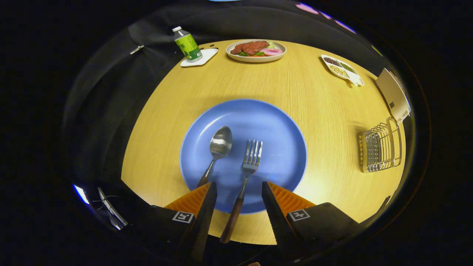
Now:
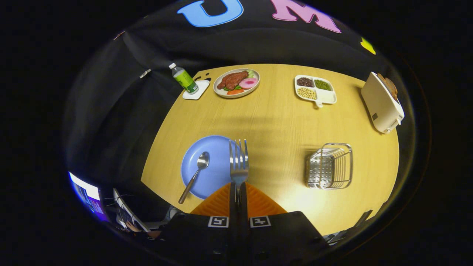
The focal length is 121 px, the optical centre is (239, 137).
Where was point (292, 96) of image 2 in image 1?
[324, 71]
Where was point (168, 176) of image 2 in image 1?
[157, 170]
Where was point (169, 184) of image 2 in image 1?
[160, 184]
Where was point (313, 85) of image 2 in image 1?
[340, 65]
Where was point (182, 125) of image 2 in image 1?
[179, 94]
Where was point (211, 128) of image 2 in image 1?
[228, 95]
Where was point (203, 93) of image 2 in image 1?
[210, 59]
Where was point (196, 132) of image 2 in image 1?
[202, 100]
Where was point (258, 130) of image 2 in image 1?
[300, 99]
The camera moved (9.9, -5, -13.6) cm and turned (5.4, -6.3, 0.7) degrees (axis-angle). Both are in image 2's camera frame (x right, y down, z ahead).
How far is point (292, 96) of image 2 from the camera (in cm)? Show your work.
Same point in image 1: (324, 71)
Lens distortion: too large to triangulate
Depth by eye ~ 36.5 cm
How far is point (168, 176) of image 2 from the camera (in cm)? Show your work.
Same point in image 1: (157, 170)
Lens distortion: too large to triangulate
Depth by eye ~ 36.8 cm
